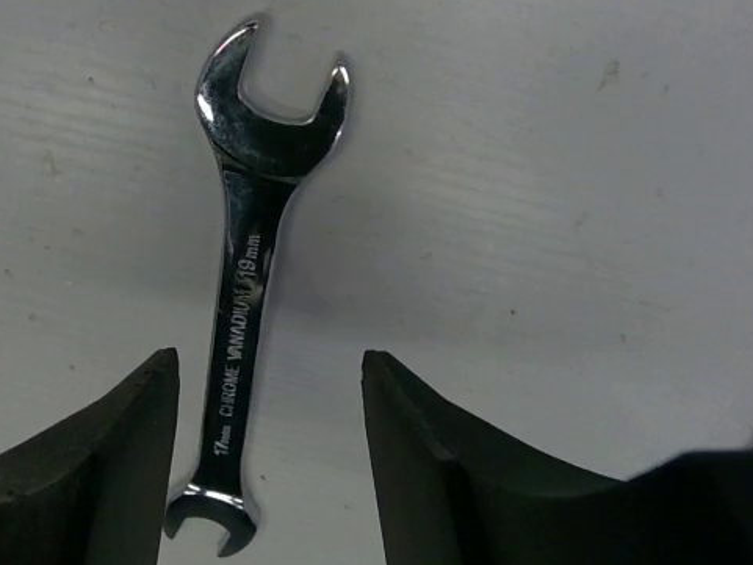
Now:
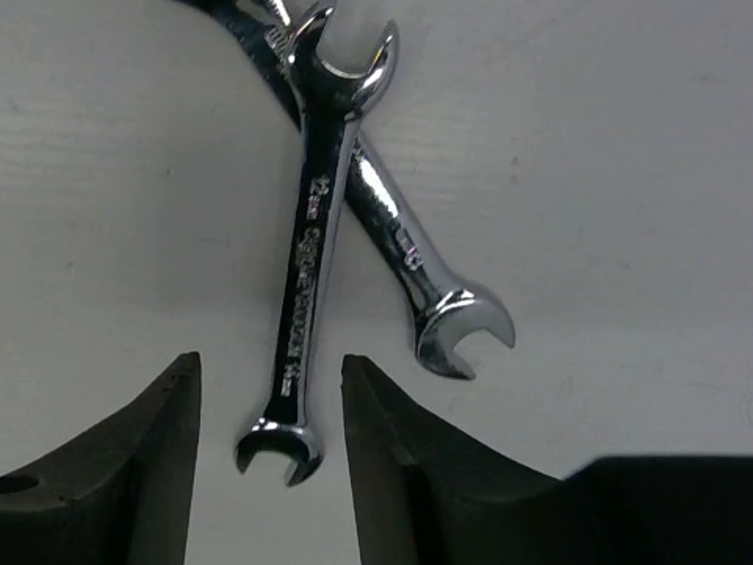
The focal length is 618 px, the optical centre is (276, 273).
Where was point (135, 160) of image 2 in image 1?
[744, 255]
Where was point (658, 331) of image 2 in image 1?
out of view
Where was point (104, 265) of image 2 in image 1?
[656, 340]
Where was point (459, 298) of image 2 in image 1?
out of view
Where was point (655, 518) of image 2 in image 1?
on the gripper
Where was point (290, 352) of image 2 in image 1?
moved
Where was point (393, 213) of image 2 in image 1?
out of view
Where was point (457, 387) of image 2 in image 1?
out of view
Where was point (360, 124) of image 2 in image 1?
moved
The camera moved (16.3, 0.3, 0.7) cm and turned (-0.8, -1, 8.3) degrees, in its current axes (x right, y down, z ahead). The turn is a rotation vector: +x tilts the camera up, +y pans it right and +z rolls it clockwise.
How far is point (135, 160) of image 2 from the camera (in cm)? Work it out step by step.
Same point in image 1: (744, 255)
Lens distortion: small
With the camera's turn undone = (744, 255) rotated by (0.8, 1, -8.3) degrees = (753, 177)
Parallax in x = 753 - 135 = 618 px
Pixels from centre = 753 - 276 = 477 px
Depth = (focal length · move right - pixels from centre · move ahead) / parallax = (618 · 16.3 - 477 · 0.7) / 618 = (10073.4 - 333.9) / 618 = 9739.5 / 618 = 15.8 cm
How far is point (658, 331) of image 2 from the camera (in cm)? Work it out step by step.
Same point in image 1: out of view, so can't triangulate
Depth ≈ 18.3 cm
